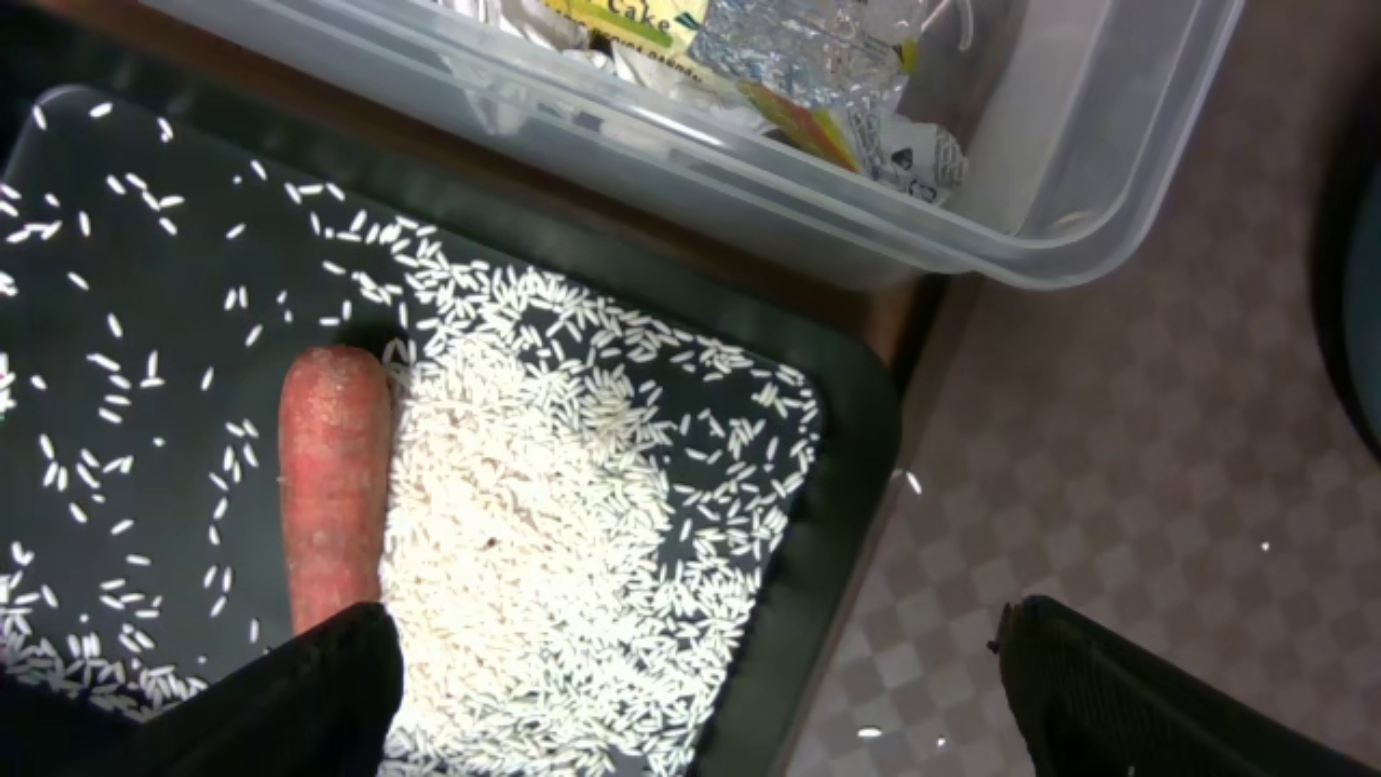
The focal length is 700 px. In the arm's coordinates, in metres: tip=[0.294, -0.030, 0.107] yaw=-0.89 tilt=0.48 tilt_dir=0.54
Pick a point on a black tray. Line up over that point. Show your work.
Black tray: at (55, 55)
Going straight down, the gripper lands at: (662, 510)
Offset right in the image ≈ -0.173 m
Offset up in the image ≈ 0.128 m
Image right, in the arm's axes = (cos(yaw), sin(yaw)) = (cos(-0.89), sin(-0.89)) = (0.629, -0.777)
Image up, in the arm's axes = (-sin(yaw), cos(yaw)) = (0.777, 0.629)
Move = offset right · image right + offset up · image up = -0.173 · (0.629, -0.777) + 0.128 · (0.777, 0.629) = (-0.009, 0.215) m
New position = tip + move = (0.294, -0.030) + (-0.009, 0.215) = (0.285, 0.185) m
Distance to move = √((-0.009)² + 0.215²) = 0.215 m
Already lined up (within 0.02 m)? 0.215 ≥ 0.02, so no
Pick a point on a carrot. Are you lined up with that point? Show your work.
Carrot: at (333, 406)
Going straight down, the gripper lands at: (662, 510)
Offset right in the image ≈ -0.086 m
Offset up in the image ≈ 0.029 m
Image right, in the arm's axes = (cos(yaw), sin(yaw)) = (cos(-0.89), sin(-0.89)) = (0.629, -0.777)
Image up, in the arm's axes = (-sin(yaw), cos(yaw)) = (0.777, 0.629)
Move = offset right · image right + offset up · image up = -0.086 · (0.629, -0.777) + 0.029 · (0.777, 0.629) = (-0.032, 0.085) m
New position = tip + move = (0.294, -0.030) + (-0.032, 0.085) = (0.262, 0.055) m
Distance to move = √((-0.032)² + 0.085²) = 0.091 m
Lined up (within 0.02 m)? 0.091 ≥ 0.02, so no
